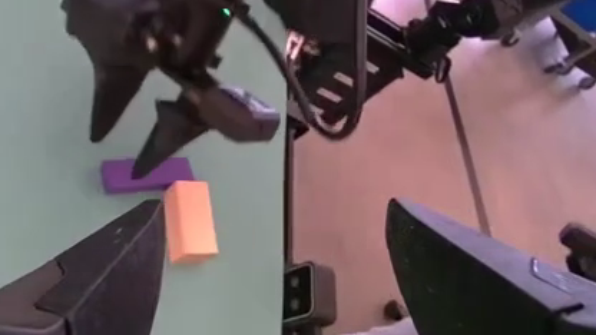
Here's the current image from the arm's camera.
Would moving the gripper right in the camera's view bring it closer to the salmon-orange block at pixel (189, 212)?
No
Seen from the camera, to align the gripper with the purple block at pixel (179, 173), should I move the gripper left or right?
Left
